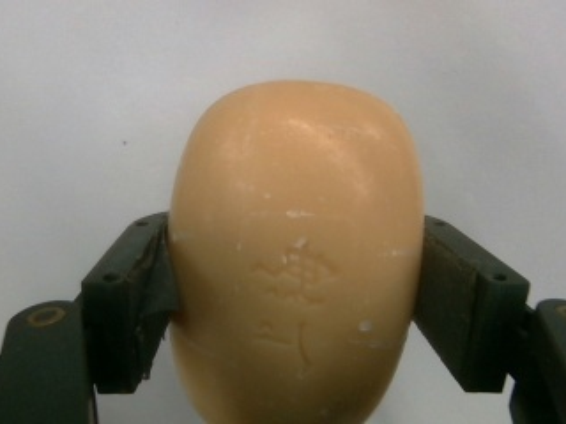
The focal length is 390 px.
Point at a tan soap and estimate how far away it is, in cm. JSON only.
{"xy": [296, 218], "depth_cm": 7.5}
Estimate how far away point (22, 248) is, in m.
0.146
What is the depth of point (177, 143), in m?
0.148
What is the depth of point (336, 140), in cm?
7.7
